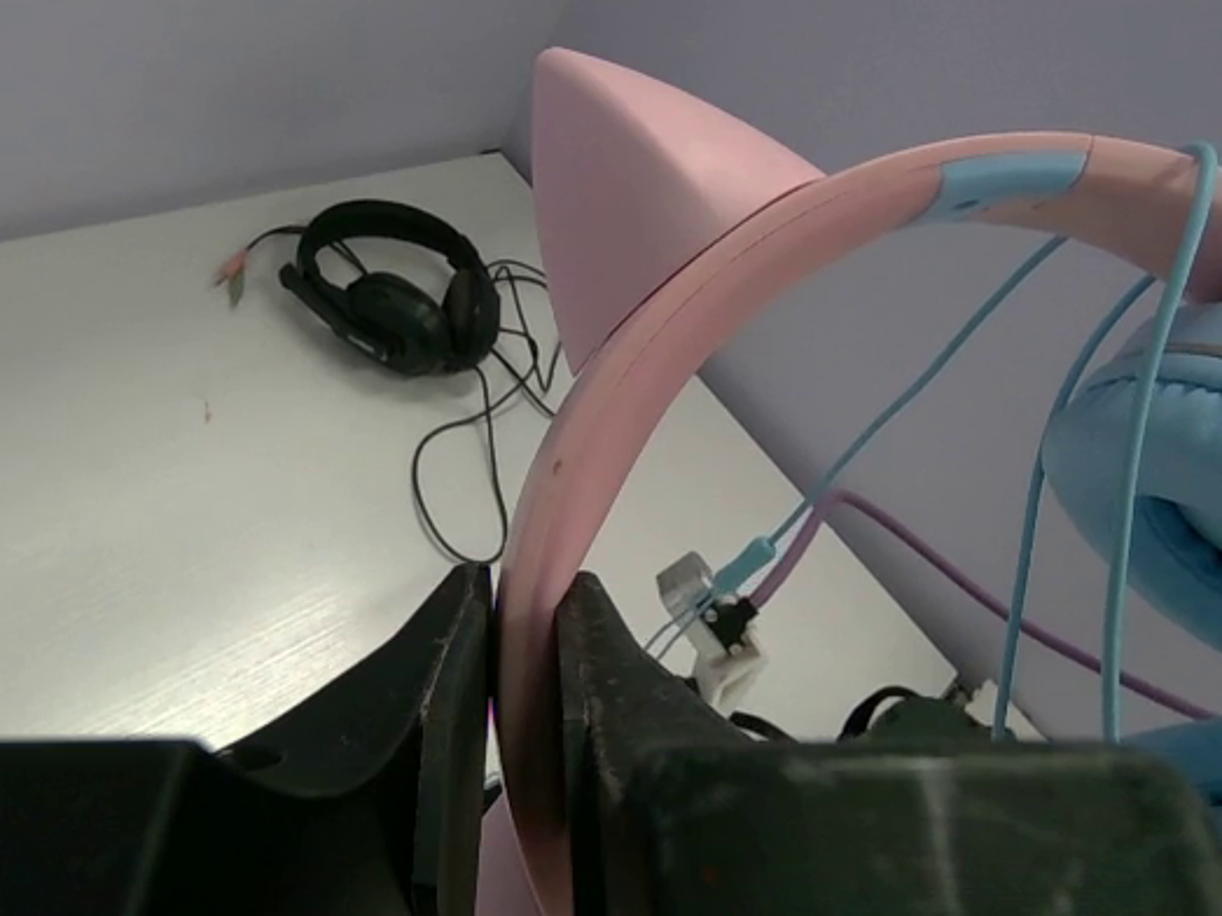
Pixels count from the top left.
(1) If a robot cleared objects in order of distance from the camera, farthest first, would the pink headband be cleared before the headphones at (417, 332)? Answer in JSON.
Solution: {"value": "no"}
(2) In the camera's view, which way would the pink headband need to slide to line up with the headphones: left or right? Answer in JSON.
Solution: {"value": "left"}
(3) In 'the pink headband is ___ the camera than the headphones', which phrase, closer to or farther from, would make the sentence right? Answer in JSON.
Solution: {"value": "closer to"}
(4) To swap the places of the pink headband and the headphones, which way in the image must the headphones move, left or right? Answer in JSON.
Solution: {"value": "right"}
